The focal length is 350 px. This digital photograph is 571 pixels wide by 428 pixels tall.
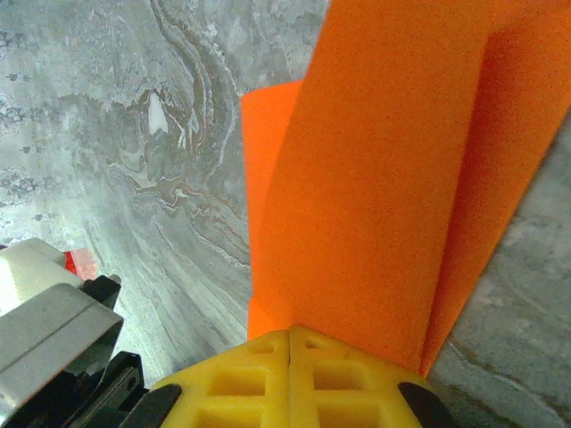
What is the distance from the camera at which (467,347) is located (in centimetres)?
6.1

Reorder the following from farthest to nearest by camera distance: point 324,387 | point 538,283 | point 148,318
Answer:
point 148,318 → point 324,387 → point 538,283

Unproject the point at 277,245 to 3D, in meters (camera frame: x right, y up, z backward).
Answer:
(-0.003, -0.008, -0.094)

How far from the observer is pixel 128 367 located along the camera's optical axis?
0.547 feet

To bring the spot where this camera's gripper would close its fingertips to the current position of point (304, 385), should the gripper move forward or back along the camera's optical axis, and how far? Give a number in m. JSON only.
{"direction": "back", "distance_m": 0.030}

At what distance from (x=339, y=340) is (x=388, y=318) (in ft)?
0.05

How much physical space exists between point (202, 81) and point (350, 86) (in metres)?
0.07

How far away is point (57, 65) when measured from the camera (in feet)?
1.01

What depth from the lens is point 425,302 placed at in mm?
66

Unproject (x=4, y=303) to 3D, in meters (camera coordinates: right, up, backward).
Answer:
(-0.085, -0.027, -0.103)

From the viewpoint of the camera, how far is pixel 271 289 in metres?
0.10

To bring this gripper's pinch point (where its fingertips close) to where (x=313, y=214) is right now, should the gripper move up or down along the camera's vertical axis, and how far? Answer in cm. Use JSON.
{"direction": "up", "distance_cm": 3.5}

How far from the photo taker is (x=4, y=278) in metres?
0.11

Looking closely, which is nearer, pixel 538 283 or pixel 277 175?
pixel 538 283

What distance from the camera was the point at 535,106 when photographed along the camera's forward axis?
0.05 meters

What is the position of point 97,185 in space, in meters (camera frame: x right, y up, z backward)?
(-0.143, 0.022, -0.261)

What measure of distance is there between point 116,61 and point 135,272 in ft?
0.40

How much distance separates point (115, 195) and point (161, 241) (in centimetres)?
7.7

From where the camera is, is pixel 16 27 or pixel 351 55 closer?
pixel 351 55

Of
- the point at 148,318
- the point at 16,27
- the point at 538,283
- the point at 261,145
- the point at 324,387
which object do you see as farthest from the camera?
the point at 16,27

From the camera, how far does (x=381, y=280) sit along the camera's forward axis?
0.238 feet

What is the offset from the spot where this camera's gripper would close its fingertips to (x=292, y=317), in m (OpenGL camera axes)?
(0.000, 0.007, -0.001)

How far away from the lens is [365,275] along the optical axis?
75 millimetres

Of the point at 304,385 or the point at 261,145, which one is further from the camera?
the point at 261,145

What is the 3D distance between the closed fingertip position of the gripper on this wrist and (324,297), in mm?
19

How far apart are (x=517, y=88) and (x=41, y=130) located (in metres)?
0.55

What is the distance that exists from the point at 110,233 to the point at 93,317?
168mm
